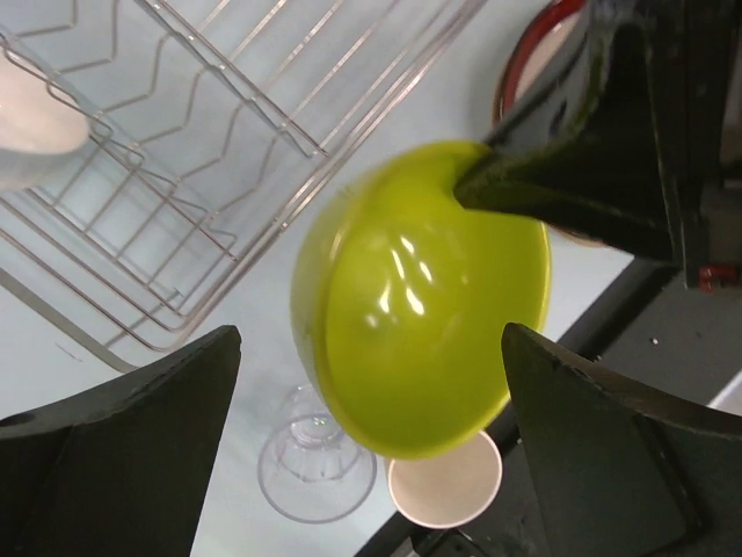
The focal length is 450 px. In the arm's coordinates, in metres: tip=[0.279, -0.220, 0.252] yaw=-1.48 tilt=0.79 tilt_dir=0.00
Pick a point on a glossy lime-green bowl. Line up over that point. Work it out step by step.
Glossy lime-green bowl: at (410, 281)
Going straight down, the gripper lands at: (359, 305)
Error right in the picture ≈ 0.024 m
Error up in the picture ≈ 0.009 m
Picture right, in the arm's axes = (cos(yaw), sin(yaw)) = (cos(-1.48), sin(-1.48)) = (0.091, -0.996)
Picture up, in the arm's axes = (-sin(yaw), cos(yaw)) = (0.996, 0.091)
Move = error right × picture right + error up × picture up = 0.024 × (0.091, -0.996) + 0.009 × (0.996, 0.091) = (0.011, -0.023) m
Target = tip + move = (0.279, -0.220) + (0.011, -0.023) = (0.290, -0.243) m
Distance to move = √(0.011² + (-0.023)²) = 0.025 m
Lined up already (within 0.02 m)? 0.025 ≥ 0.02, so no
